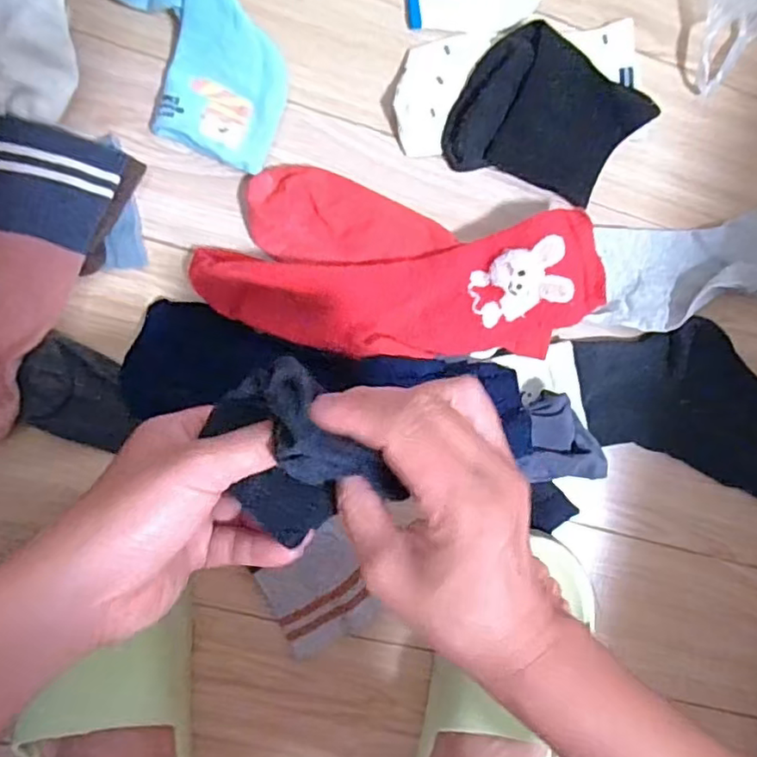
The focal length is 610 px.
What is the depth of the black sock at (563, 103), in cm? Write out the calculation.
Opposite edges: (469, 75), (601, 171)
True size ≈ 12.1 cm
Size in the image = √((601 - 469)² + (171 - 75)²) = 163 px
Depth = focal length × true size / size in the image = 610 × 12.1 / 163 = 45.3 cm
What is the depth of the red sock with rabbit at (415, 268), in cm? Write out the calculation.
Opposite edges: (197, 247), (590, 313)
True size ≈ 28.4 cm
Size in the image = √((590 - 197)² + (313 - 247)²) = 399 px
Depth = focal length × true size / size in the image = 610 × 28.4 / 399 = 43.4 cm
